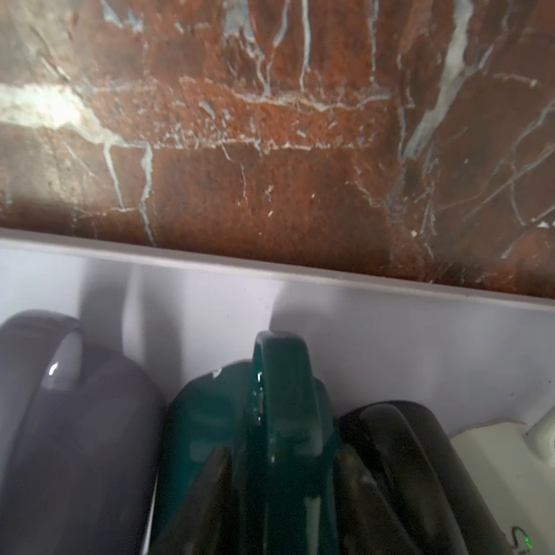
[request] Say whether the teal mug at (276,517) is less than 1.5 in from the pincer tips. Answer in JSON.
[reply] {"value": true}
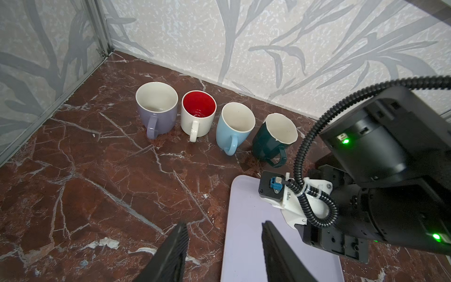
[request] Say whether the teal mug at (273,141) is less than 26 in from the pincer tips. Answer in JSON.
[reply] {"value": true}
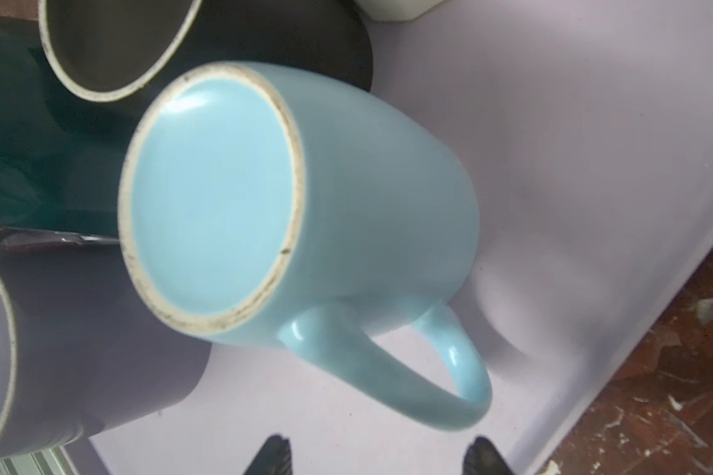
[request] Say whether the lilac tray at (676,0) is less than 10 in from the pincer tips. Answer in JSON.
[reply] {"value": true}
